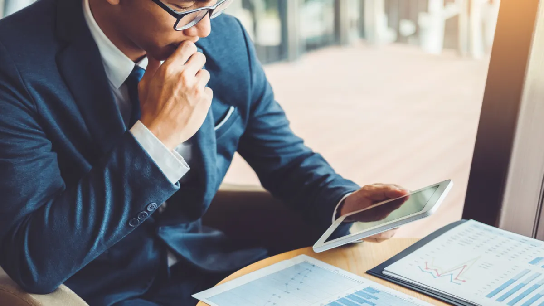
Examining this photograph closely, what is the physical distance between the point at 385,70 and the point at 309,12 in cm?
190

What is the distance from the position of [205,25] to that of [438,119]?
4313mm

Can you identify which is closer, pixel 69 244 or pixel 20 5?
pixel 69 244

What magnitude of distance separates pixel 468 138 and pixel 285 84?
2.65 metres

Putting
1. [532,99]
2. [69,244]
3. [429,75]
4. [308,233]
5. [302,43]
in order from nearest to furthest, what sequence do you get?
[69,244], [532,99], [308,233], [429,75], [302,43]

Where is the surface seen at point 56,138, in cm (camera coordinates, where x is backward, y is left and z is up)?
(-112, 45, 3)

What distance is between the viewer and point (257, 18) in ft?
24.8

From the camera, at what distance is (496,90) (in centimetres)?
127

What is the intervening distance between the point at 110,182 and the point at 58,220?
4.7 inches

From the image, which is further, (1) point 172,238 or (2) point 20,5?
(2) point 20,5

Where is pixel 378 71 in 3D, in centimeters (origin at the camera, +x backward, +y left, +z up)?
(-738, -146, 111)

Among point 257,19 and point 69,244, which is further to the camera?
point 257,19

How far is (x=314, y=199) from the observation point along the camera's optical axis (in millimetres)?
1381

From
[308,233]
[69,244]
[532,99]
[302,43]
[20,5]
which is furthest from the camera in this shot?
[302,43]

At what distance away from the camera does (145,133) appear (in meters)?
1.05

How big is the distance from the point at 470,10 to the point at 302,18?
2.58m

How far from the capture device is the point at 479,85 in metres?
6.43

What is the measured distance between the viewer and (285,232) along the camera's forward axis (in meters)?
1.53

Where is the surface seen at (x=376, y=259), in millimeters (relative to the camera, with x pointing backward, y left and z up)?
(-1181, -230, -235)

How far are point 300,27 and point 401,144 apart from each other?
14.1ft

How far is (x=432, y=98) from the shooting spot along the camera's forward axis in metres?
5.88

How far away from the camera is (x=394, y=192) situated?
3.82 ft

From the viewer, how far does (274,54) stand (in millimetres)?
7918
